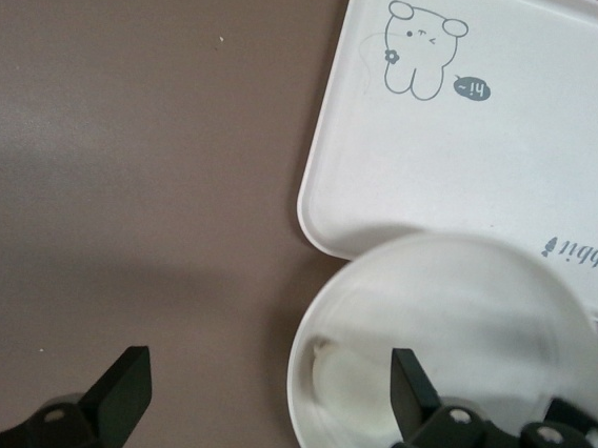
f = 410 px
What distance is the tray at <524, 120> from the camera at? 0.297 meters.
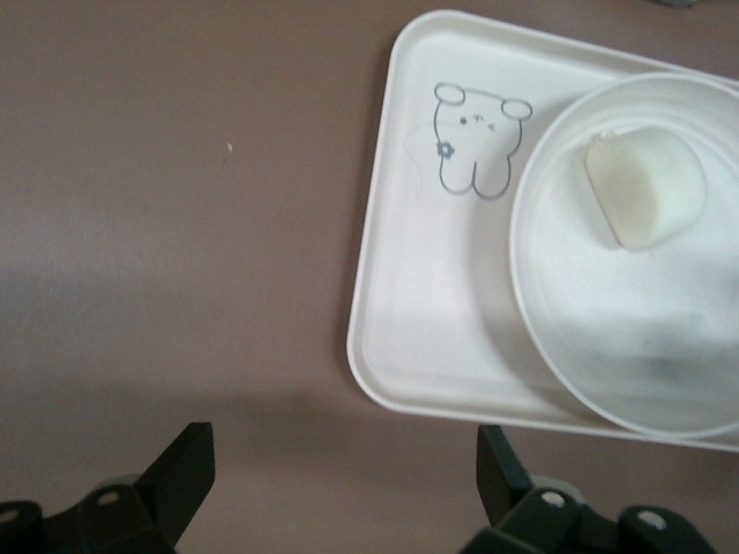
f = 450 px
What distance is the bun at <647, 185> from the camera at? 0.237 meters.
